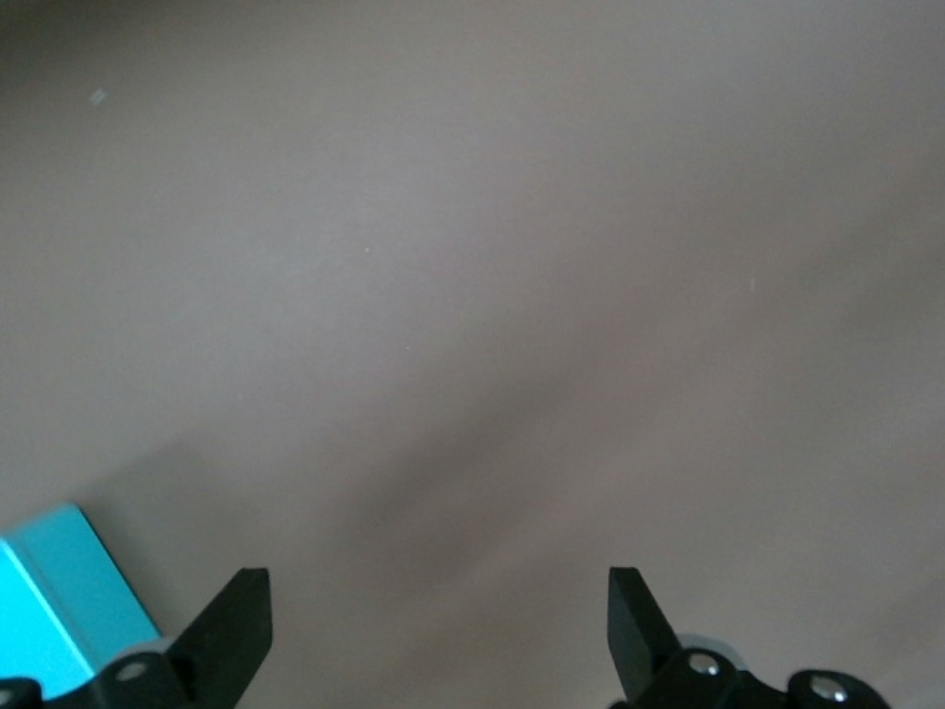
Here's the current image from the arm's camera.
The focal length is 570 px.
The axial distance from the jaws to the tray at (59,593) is 22 centimetres.
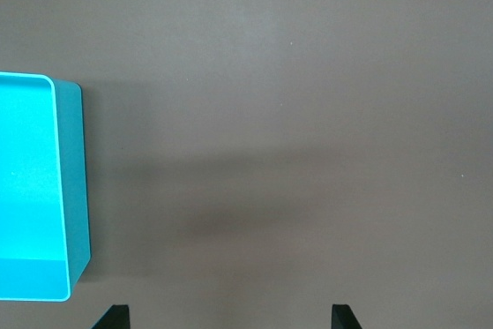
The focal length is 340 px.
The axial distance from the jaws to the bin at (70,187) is 32 centimetres.
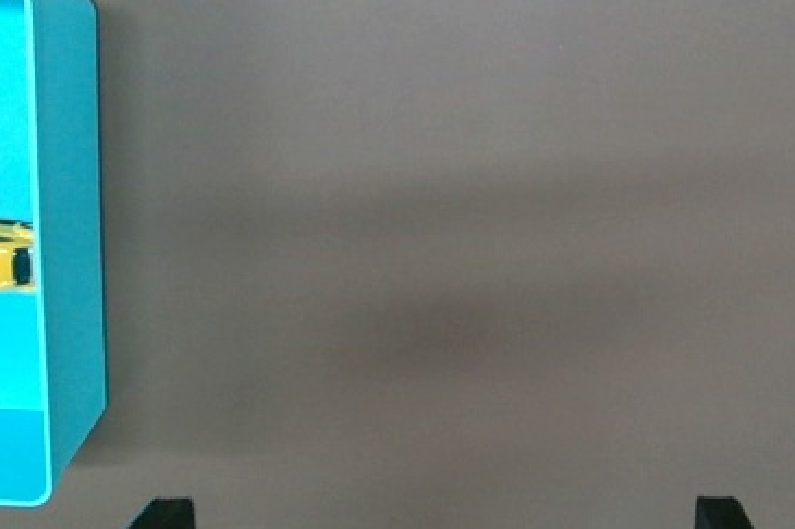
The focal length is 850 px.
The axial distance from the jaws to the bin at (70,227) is 36 centimetres.
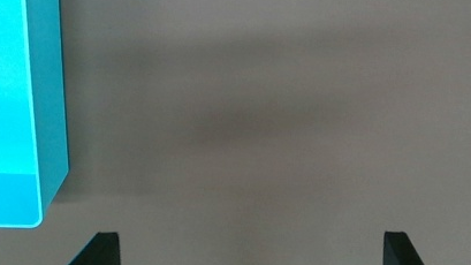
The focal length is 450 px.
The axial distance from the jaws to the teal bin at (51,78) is 34 centimetres.
